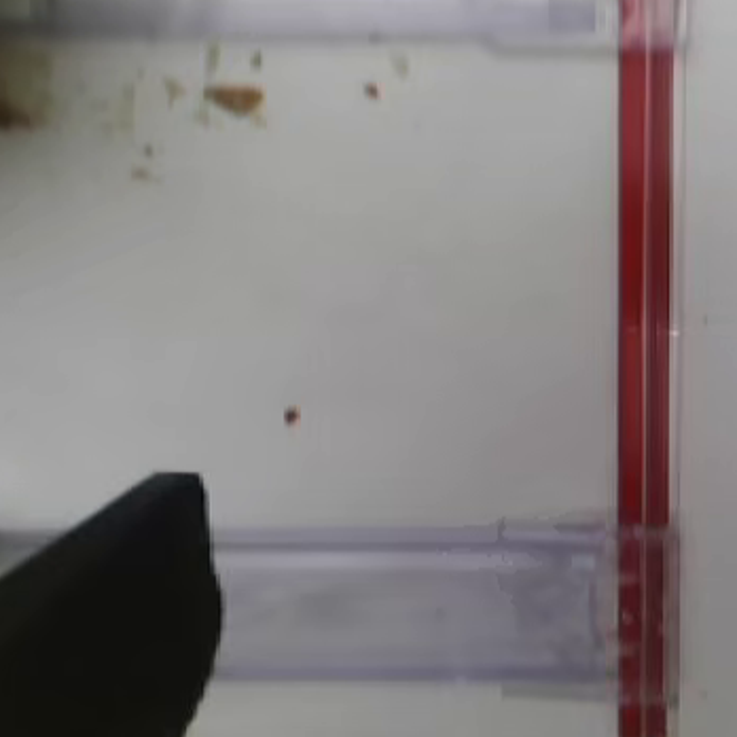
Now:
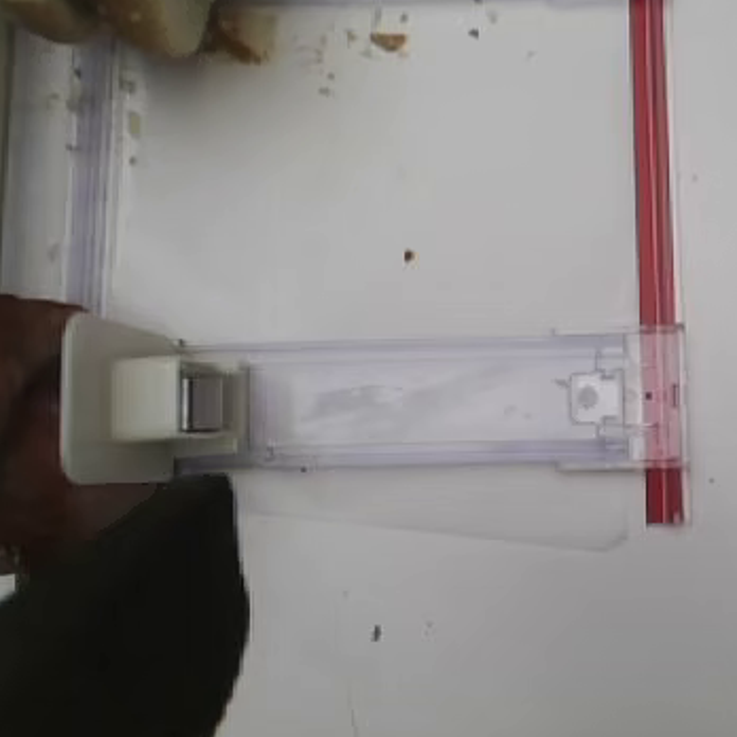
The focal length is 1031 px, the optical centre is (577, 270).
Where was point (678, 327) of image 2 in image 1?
[672, 531]
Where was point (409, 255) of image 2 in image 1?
[292, 414]
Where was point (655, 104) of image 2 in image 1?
[655, 212]
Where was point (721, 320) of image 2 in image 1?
[730, 520]
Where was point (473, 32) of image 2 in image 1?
[368, 89]
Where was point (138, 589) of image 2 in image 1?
on the gripper
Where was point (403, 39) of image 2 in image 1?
[257, 96]
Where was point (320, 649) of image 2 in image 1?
out of view
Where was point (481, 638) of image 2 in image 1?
out of view
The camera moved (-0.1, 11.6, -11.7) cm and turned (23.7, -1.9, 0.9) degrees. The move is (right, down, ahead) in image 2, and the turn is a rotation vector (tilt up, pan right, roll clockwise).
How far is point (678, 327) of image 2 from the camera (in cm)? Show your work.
In image 1: (672, 531)
Lens distortion: small
With the camera's turn undone = (672, 531) rotated by (-23.7, 1.9, -0.9) degrees = (742, 1073)
Disparity in y = 1073 − 327 = 746 px
Pixels from centre = 1073 − 270 = 803 px
Depth = (focal length × move down − pixels from centre × move ahead) ÷ disparity = (1031 × 11.6 − 803 × (-11.7)) ÷ 746 = (11959.6 − (-9395.1)) ÷ 746 = 21354.7 ÷ 746 = 28.6 cm
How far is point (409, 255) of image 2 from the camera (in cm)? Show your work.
In image 1: (292, 414)
Lens distortion: small
With the camera's turn undone = (292, 414) rotated by (-23.7, 1.9, -0.9) degrees = (292, 907)
Disparity in y = 907 − 255 = 652 px
Pixels from centre = 907 − 270 = 637 px
Depth = (focal length × move down − pixels from centre × move ahead) ÷ disparity = (1031 × 11.6 − 637 × (-11.7)) ÷ 652 = (11959.6 − (-7452.9)) ÷ 652 = 19412.5 ÷ 652 = 29.8 cm
